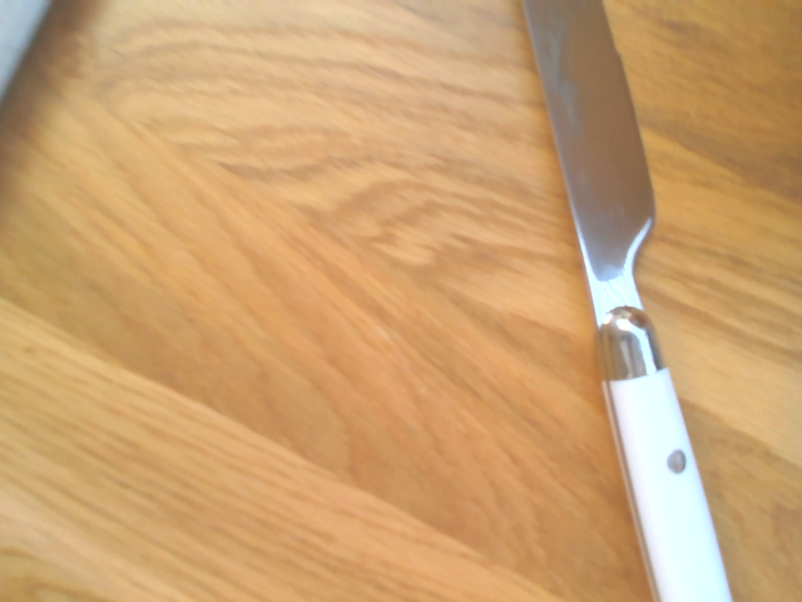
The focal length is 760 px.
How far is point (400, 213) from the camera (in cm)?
15.0
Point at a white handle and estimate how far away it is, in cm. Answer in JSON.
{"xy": [664, 483], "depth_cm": 13.6}
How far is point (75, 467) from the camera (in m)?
0.160
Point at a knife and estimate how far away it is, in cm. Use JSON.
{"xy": [592, 109], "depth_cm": 14.4}
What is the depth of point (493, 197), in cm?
14.9
